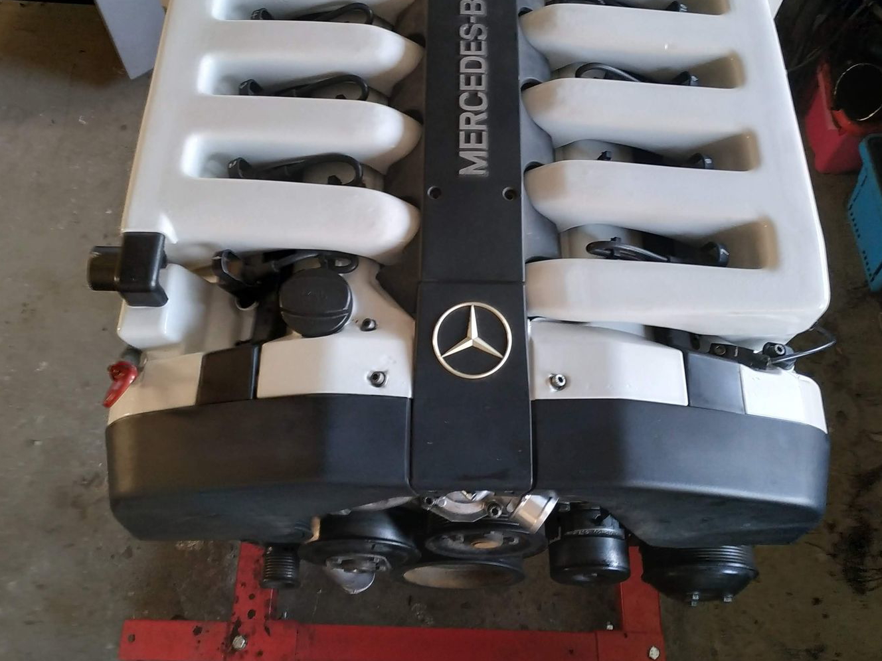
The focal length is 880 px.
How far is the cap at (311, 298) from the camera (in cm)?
79.0
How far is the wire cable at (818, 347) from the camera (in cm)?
80.5
